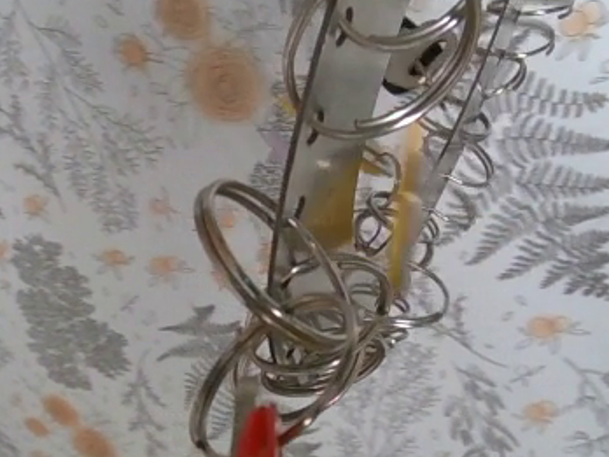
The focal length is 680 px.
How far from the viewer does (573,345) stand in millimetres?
374

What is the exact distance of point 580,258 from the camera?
0.351 m

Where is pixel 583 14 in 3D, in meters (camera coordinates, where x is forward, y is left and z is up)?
(0.304, -0.117, 0.089)

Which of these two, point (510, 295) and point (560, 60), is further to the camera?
point (510, 295)

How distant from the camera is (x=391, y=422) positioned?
1.415 feet

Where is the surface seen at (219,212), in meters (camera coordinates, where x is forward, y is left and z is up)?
(0.397, 0.050, 0.009)

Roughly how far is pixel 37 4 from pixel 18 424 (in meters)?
0.350

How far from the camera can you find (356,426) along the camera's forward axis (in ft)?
1.447

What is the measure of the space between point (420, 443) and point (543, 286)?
0.136 metres

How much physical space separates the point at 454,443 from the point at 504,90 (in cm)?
22.3

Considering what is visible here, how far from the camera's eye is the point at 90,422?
0.515m

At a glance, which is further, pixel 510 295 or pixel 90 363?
pixel 90 363

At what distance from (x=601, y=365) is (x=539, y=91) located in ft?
0.502

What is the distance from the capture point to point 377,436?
17.33 inches

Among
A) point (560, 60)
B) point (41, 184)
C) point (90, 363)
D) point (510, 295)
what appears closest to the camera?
point (560, 60)

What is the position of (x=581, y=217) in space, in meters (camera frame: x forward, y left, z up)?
(0.342, -0.133, 0.004)

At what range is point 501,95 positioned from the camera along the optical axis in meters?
0.327

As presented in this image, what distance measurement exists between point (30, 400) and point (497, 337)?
1.196 feet

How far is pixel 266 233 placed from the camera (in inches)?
15.56

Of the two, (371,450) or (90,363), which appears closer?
(371,450)

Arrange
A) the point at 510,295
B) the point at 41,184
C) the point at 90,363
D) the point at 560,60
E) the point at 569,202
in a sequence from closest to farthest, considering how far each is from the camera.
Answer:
1. the point at 560,60
2. the point at 569,202
3. the point at 510,295
4. the point at 41,184
5. the point at 90,363

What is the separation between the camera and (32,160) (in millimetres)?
417

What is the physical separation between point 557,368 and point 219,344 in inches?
7.98
